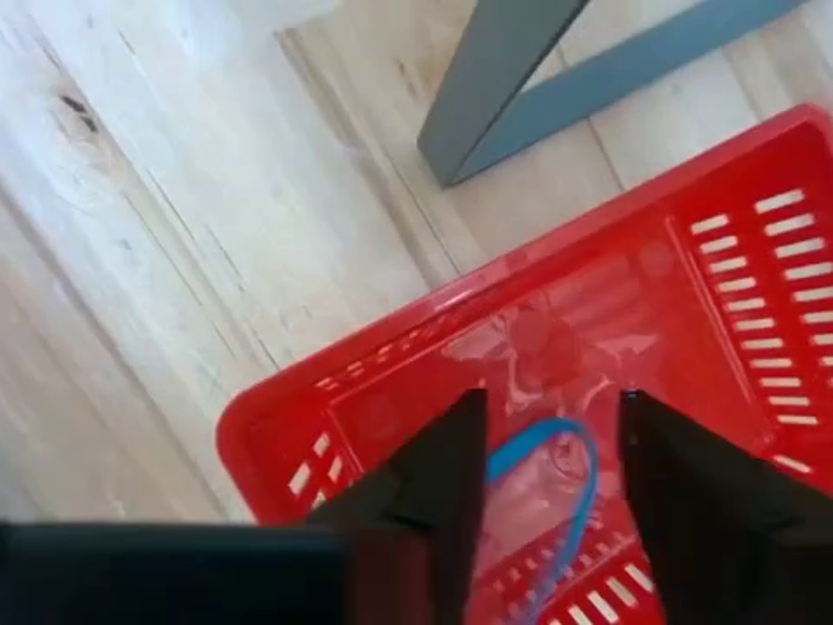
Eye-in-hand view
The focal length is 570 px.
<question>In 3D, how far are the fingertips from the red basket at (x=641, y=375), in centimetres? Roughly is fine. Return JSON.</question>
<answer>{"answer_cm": 8}</answer>
